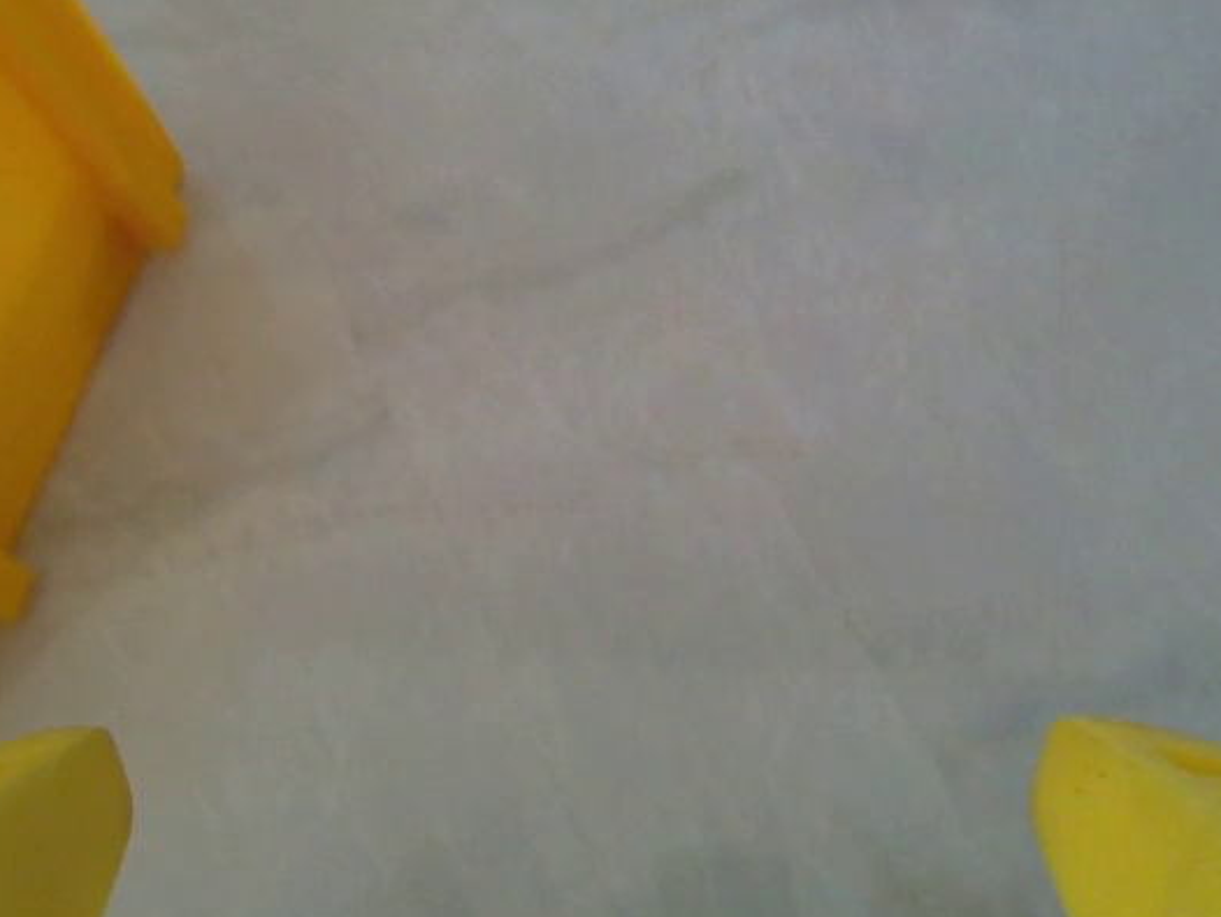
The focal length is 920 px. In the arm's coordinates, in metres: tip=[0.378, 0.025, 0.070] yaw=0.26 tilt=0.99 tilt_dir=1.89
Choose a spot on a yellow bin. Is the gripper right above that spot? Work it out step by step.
Yellow bin: at (3, 168)
Going straight down, the gripper lands at: (614, 838)
Offset right in the picture ≈ -0.102 m
Offset up in the picture ≈ 0.107 m
Picture right, in the arm's axes = (cos(yaw), sin(yaw)) = (cos(0.26), sin(0.26)) = (0.966, 0.257)
Picture up, in the arm's axes = (-sin(yaw), cos(yaw)) = (-0.257, 0.966)
Move = offset right · picture right + offset up · picture up = -0.102 · (0.966, 0.257) + 0.107 · (-0.257, 0.966) = (-0.126, 0.077) m
New position = tip + move = (0.378, 0.025) + (-0.126, 0.077) = (0.252, 0.102) m
Distance to move = √((-0.126)² + 0.077²) = 0.148 m
Lined up (within 0.02 m)? 0.148 ≥ 0.02, so no
